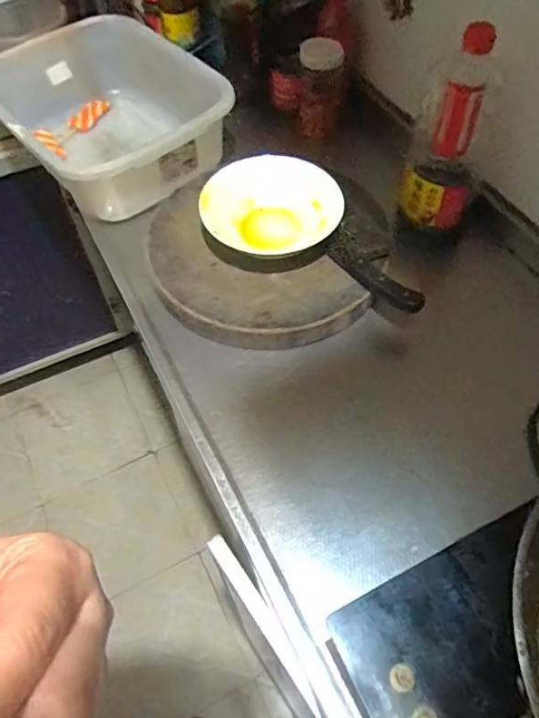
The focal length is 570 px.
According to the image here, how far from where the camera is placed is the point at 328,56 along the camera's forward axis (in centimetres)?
86.1

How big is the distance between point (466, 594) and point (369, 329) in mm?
342

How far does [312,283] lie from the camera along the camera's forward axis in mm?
724

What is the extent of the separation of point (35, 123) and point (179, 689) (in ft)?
3.626

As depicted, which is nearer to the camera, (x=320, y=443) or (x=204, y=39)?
(x=320, y=443)

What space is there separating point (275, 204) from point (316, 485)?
1.289 feet

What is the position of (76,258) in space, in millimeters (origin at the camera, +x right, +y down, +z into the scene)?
(-432, -225, 1288)

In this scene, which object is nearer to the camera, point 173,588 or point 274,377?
point 274,377

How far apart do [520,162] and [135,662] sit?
1.156 meters

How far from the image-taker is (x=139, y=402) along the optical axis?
1516 millimetres

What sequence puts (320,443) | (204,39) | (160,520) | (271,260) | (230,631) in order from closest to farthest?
(320,443) < (271,260) < (204,39) < (230,631) < (160,520)

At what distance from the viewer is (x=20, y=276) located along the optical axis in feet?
4.190

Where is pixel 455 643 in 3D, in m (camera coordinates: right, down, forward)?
(0.149, 0.227, 0.462)

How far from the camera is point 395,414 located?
2.208 feet

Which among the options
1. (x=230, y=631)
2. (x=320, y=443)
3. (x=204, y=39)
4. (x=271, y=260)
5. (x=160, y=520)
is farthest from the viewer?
(x=160, y=520)

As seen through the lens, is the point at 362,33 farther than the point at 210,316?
Yes

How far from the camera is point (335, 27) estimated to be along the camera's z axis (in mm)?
961

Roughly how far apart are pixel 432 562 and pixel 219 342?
369mm

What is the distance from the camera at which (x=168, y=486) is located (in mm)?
1429

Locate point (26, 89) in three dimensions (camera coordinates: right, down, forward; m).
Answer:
(-0.399, -0.444, 0.937)

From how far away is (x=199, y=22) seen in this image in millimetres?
946

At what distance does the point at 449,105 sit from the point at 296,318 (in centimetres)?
31.0

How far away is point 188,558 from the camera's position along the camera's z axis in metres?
1.322
